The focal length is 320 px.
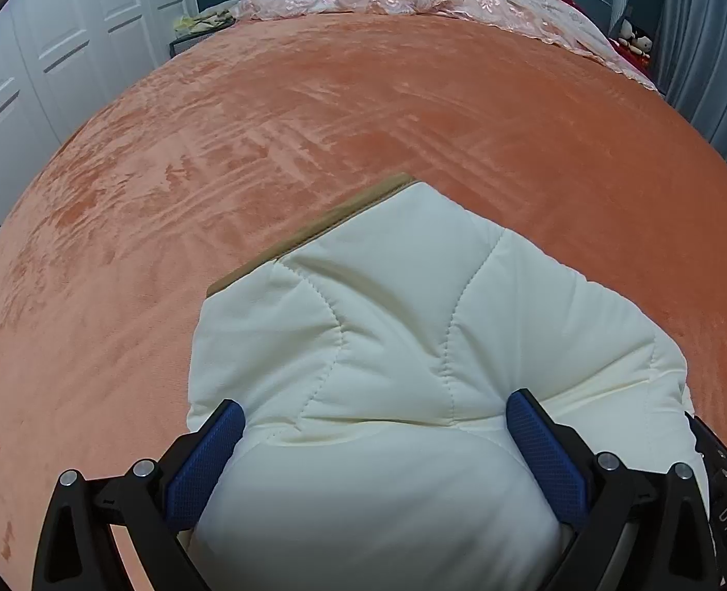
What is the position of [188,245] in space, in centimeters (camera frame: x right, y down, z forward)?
(-11.5, -3.3, 18.3)

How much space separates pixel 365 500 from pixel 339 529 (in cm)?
1.2

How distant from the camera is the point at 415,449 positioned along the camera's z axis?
8.7 cm

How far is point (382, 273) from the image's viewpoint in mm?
99

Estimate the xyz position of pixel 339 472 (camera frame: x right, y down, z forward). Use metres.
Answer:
(-0.007, 0.052, 0.083)

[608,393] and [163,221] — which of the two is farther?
[163,221]

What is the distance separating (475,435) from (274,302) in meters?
0.08

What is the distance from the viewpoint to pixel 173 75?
449 mm

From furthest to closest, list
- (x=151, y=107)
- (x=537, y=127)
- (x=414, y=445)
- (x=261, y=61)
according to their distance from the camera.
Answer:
(x=261, y=61)
(x=151, y=107)
(x=537, y=127)
(x=414, y=445)

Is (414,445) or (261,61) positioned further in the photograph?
(261,61)

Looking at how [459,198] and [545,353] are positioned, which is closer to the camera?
[545,353]

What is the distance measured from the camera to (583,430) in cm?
8.7

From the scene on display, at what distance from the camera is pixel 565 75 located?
436mm

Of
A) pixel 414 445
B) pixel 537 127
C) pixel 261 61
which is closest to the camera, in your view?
pixel 414 445

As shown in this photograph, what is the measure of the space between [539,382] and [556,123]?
334mm

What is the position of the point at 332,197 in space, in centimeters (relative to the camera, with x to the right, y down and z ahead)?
(-2.1, -6.3, 19.9)

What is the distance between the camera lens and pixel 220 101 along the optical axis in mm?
315

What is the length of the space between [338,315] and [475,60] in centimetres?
54.1

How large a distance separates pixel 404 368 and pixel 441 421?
0.02 m

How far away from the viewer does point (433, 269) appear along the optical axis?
98 mm

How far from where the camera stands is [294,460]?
0.09 metres

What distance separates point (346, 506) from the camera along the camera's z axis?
0.08 m

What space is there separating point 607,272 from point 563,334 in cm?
11.1
